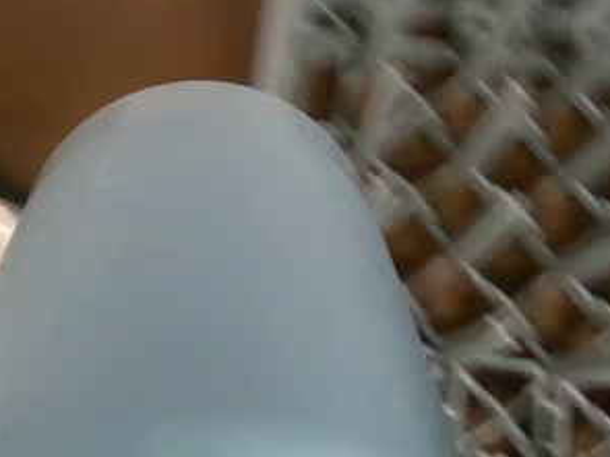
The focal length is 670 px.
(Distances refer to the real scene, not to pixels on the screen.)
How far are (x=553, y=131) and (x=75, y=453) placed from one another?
1.243ft

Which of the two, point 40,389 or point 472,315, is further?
point 472,315

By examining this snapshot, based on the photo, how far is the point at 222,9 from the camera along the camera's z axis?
42.8 centimetres

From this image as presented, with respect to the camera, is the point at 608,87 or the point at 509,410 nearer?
the point at 509,410

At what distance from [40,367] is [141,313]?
0.013 metres

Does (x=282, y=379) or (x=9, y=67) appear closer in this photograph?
(x=282, y=379)

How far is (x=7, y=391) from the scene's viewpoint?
0.228 ft

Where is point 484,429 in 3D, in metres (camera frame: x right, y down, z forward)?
(0.086, 0.098, 0.344)

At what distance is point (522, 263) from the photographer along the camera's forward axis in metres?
0.375

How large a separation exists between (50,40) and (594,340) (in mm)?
357

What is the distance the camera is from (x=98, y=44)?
1.360 feet

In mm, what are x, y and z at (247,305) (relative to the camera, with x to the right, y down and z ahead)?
(-7, 9, 76)

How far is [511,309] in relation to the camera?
365mm

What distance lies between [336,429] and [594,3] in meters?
0.395

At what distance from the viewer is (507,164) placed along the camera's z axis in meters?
0.391

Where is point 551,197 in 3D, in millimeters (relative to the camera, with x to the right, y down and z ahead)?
(129, -16, 387)

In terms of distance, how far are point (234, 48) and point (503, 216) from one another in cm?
18.6

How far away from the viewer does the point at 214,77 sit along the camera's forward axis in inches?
16.24

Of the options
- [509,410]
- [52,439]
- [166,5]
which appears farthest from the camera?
[166,5]

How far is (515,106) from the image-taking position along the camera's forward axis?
0.401m

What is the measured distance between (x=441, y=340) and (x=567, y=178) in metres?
0.114

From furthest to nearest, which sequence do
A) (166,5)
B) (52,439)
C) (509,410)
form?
(166,5) > (509,410) > (52,439)

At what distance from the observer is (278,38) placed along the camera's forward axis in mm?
305
